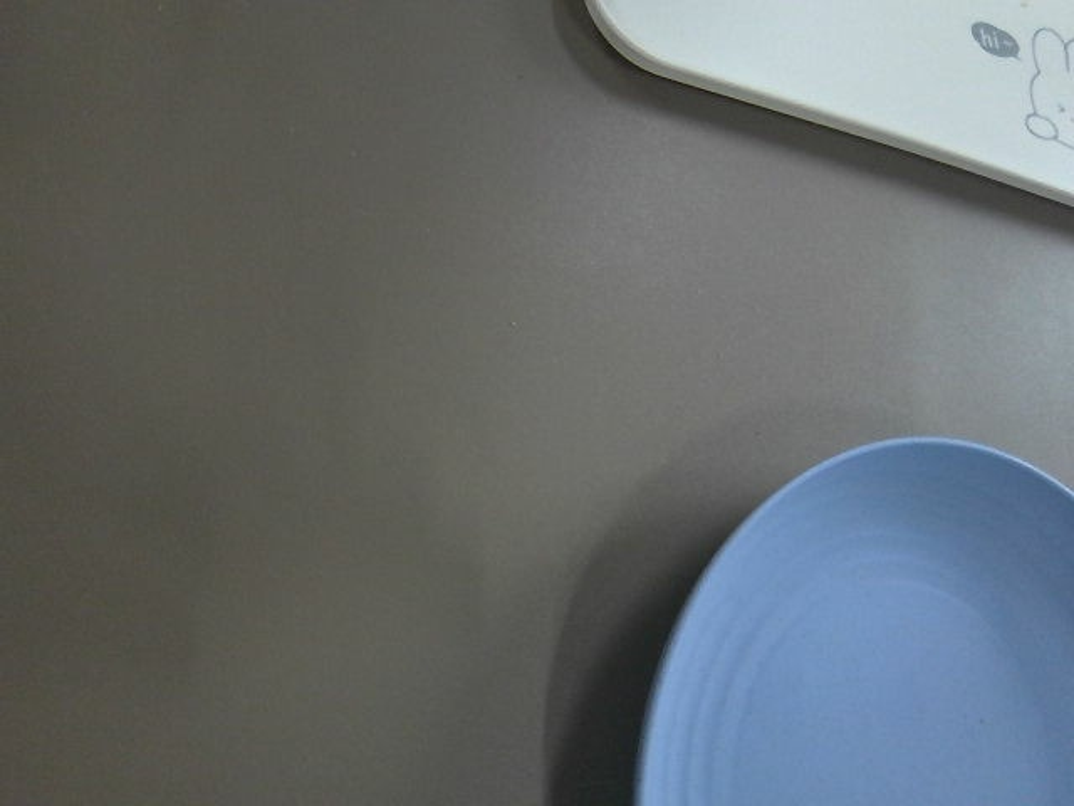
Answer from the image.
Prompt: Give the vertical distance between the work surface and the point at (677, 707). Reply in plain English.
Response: It's 0.7 inches up.

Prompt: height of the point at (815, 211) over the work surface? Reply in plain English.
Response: Its height is 0.0 inches.

